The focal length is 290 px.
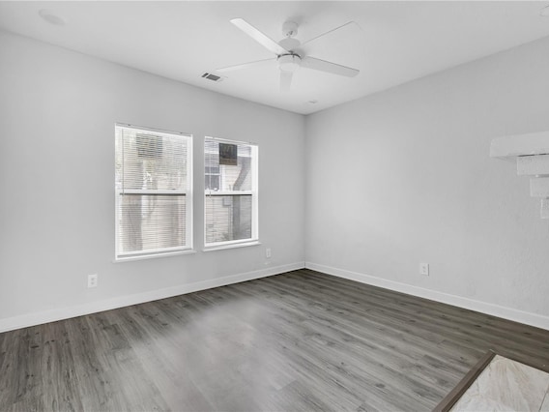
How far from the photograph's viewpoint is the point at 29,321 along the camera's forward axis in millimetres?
2635

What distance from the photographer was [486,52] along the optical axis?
302 centimetres

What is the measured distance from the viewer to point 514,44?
2.86 m

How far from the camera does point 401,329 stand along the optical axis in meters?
2.73

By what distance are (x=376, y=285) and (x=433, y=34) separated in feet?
9.87

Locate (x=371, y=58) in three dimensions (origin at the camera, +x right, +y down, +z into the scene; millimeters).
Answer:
(1017, -1550, 3096)

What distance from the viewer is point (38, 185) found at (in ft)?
8.81

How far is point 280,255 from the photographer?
481 cm

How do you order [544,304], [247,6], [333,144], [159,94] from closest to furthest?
[247,6]
[544,304]
[159,94]
[333,144]

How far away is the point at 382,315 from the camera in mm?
3047

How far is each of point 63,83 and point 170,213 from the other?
5.62ft

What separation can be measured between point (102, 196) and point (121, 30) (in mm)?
1608

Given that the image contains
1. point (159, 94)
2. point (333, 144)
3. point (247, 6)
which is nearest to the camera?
point (247, 6)

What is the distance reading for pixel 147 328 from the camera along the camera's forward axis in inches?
105

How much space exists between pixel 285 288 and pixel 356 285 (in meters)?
1.00

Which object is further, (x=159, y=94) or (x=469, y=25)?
(x=159, y=94)

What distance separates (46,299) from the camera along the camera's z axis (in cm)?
273

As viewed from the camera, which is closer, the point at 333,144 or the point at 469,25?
the point at 469,25

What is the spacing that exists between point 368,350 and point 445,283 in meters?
1.68

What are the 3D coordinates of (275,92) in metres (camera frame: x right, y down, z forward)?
(0.01, -1.57, 4.04)

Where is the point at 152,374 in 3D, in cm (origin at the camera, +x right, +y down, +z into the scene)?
(-83, 115, 196)

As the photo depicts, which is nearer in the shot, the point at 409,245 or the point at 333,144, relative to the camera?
the point at 409,245

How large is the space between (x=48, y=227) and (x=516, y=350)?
420cm
